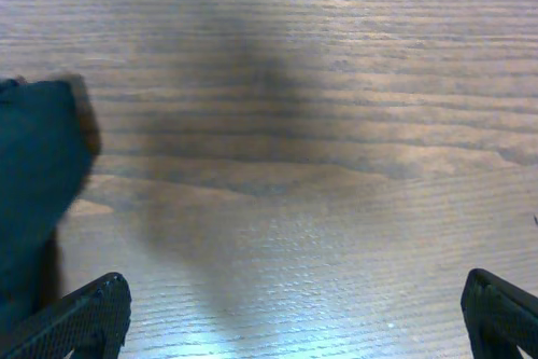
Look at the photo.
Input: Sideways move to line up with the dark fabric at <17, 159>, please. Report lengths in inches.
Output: Something like 5.0 in left.
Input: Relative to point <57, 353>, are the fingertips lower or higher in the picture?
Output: In the picture, the fingertips appear higher than point <57, 353>.
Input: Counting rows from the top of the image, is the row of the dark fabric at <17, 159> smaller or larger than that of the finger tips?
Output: The row number is smaller for the dark fabric at <17, 159>.
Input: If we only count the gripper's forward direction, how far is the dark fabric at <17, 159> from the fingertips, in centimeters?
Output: 7.7 cm along the approach axis.
